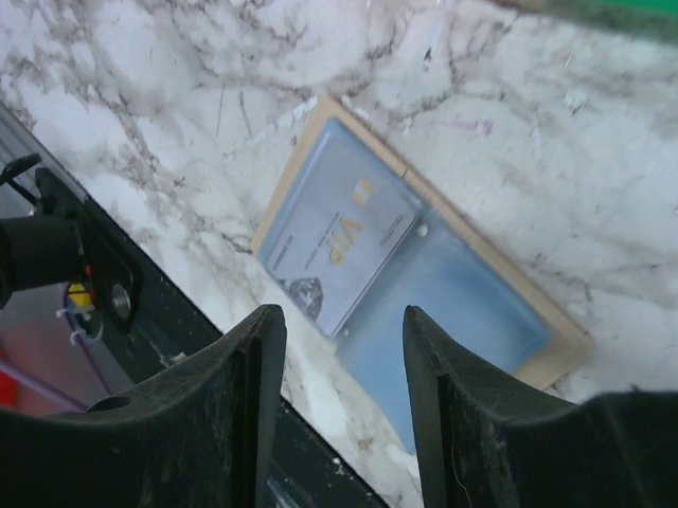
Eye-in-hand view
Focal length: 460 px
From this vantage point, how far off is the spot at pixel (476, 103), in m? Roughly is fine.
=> Approx. 0.17m.
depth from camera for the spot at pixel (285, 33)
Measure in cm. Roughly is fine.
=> Approx. 23cm.
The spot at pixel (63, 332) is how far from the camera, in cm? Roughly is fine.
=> Approx. 52cm.
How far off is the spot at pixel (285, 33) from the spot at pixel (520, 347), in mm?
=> Approx. 186mm.
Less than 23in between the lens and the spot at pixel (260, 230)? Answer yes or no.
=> Yes.
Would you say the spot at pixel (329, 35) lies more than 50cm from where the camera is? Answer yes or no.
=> No.
